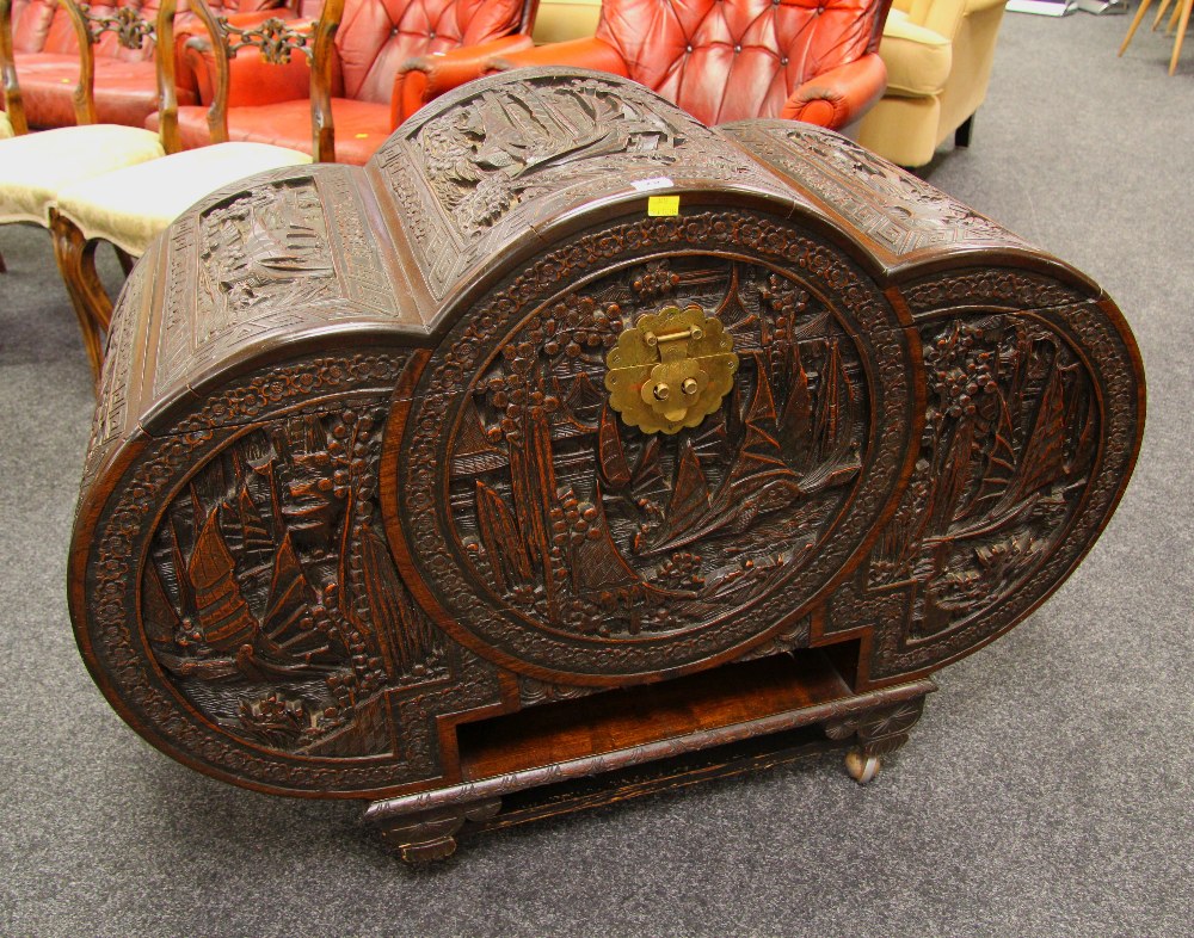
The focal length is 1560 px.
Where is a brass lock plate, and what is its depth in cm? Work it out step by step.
Location: (670, 370)
Opposite edges: (617, 411), (722, 328)
Size in pixels = √((722 − 617)² + (411 − 328)²) = 134 px
True size ≈ 12.4 cm
Distance = focal length × true size / size in pixels = 1560 × 12.4 / 134 = 144.4 cm
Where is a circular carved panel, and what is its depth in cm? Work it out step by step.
Location: (626, 495)
Opposite edges: (422, 578), (891, 320)
Size in pixels = √((891 − 422)² + (578 − 320)²) = 535 px
True size ≈ 51.4 cm
Distance = focal length × true size / size in pixels = 1560 × 51.4 / 535 = 149.9 cm
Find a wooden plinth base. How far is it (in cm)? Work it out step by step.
Location: (647, 747)
Opposite edges: (365, 814), (934, 685)
Size in pixels = √((934 − 365)² + (814 − 685)²) = 583 px
True size ≈ 63.2 cm
Distance = focal length × true size / size in pixels = 1560 × 63.2 / 583 = 169.1 cm
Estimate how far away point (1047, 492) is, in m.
1.646
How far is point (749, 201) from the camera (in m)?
1.395
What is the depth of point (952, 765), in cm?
178.4
